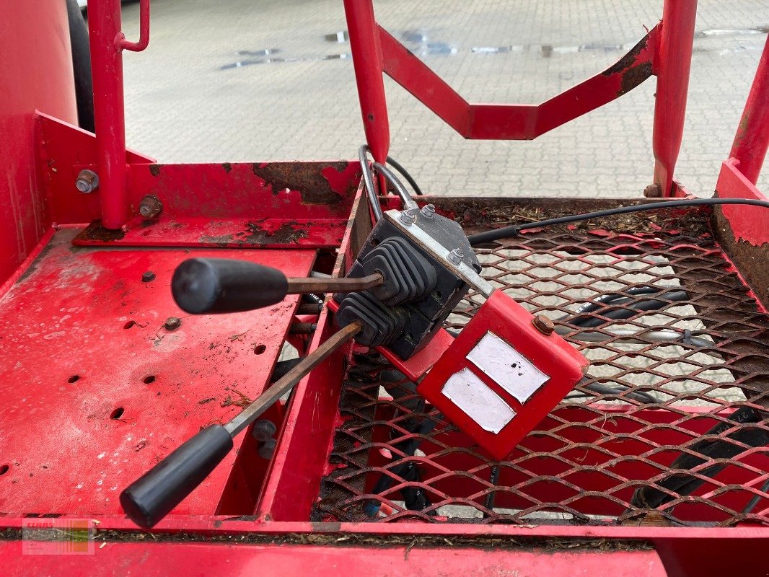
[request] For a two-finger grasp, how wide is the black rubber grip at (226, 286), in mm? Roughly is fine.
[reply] 37
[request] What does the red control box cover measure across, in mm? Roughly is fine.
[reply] 115
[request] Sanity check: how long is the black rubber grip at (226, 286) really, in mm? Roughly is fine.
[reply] 84
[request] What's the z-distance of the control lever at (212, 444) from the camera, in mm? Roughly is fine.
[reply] 588
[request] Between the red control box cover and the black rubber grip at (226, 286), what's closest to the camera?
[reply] black rubber grip
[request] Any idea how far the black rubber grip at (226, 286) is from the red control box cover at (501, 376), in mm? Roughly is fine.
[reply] 310
